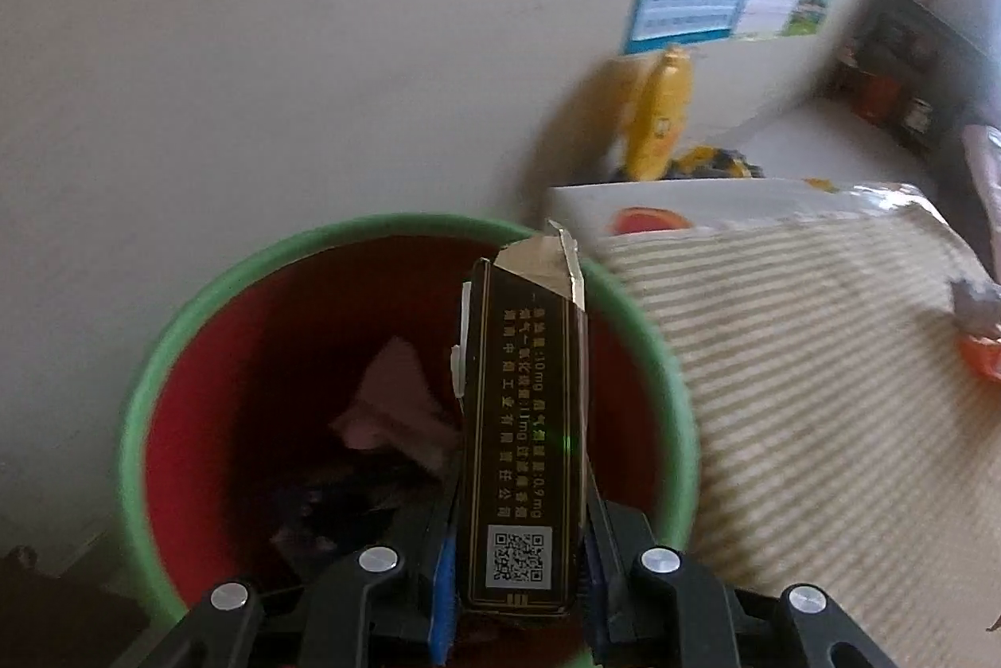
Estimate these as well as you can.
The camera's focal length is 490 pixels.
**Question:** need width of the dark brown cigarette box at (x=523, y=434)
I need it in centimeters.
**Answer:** 2.4 cm

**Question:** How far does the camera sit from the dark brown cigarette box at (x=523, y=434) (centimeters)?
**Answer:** 9.3 cm

